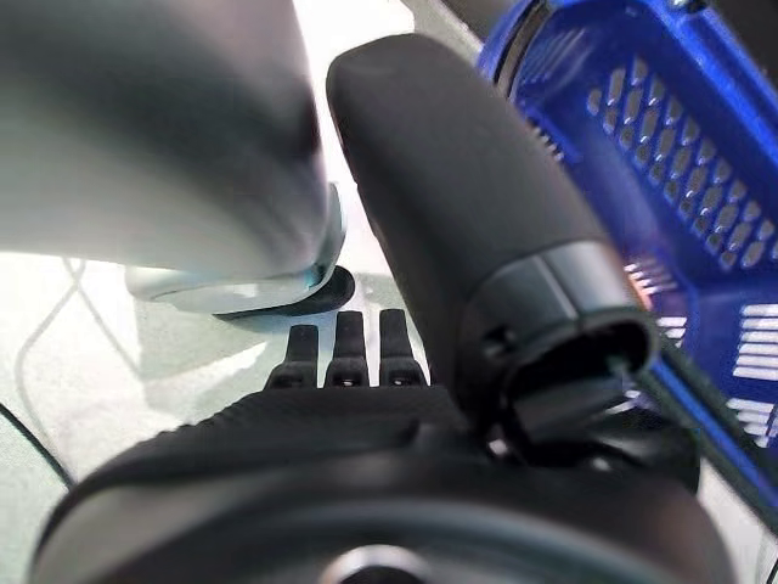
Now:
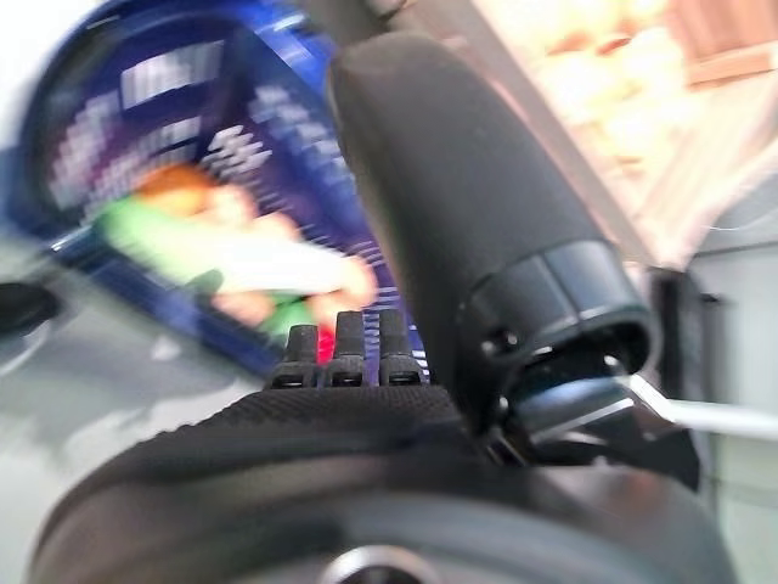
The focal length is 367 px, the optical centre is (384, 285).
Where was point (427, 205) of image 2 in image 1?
on the gripper
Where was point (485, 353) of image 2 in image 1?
on the gripper
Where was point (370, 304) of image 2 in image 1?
hidden
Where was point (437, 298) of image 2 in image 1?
on the gripper
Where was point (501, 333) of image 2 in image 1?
on the gripper
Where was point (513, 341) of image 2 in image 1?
on the gripper
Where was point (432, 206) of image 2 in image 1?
on the gripper
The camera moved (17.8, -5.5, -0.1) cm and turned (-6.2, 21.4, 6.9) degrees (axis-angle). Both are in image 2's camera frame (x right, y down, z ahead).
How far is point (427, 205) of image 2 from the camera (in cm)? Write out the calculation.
Same point in image 1: it moves with the camera, so can't triangulate
Estimated depth ≈ 6.5 cm
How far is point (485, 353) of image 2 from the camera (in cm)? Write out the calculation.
Same point in image 1: it moves with the camera, so can't triangulate
Estimated depth ≈ 5.7 cm
